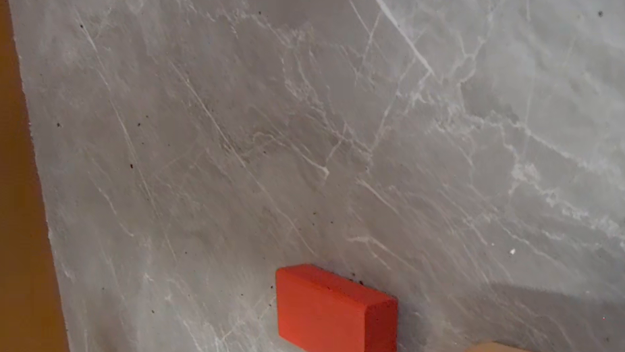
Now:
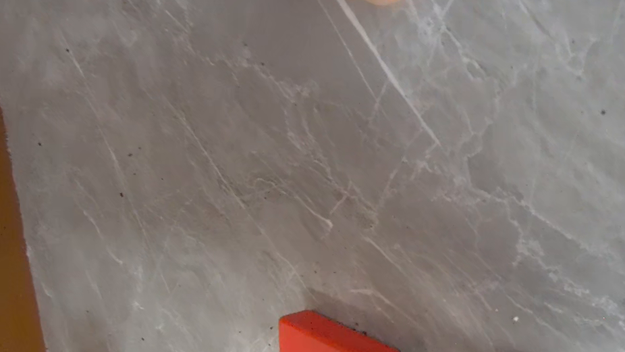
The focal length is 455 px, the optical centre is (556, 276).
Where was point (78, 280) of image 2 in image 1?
[94, 258]
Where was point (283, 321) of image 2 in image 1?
[279, 273]
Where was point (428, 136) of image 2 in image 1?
[421, 66]
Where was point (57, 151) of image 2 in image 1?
[73, 129]
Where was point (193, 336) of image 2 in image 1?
[199, 303]
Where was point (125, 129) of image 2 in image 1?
[134, 98]
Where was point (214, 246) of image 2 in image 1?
[217, 208]
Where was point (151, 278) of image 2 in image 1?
[159, 248]
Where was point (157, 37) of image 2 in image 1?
[162, 0]
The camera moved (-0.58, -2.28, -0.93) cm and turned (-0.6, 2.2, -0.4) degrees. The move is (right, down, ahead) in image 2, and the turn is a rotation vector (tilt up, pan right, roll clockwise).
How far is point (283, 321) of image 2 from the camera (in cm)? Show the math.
Same point in image 1: (279, 273)
Lens distortion: small
Without the rotation = (279, 273) rotated by (0.6, -2.2, 0.4) degrees = (254, 266)
Disparity in y = 266 - 321 = -55 px
Pixels from centre = 266 - 276 = -10 px
Depth = (focal length × move down - pixels from centre × move ahead) / disparity = (455 × (-2.28) - (-10) × (-0.93)) / (-55) = (-1037.4 - 9.3) / (-55) = -1046.7 / (-55) = 19.0 cm
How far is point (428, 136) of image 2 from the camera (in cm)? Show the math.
Same point in image 1: (421, 66)
Lens distortion: small, but non-square pixels can throw off triangulation
Depth ≈ 16.4 cm
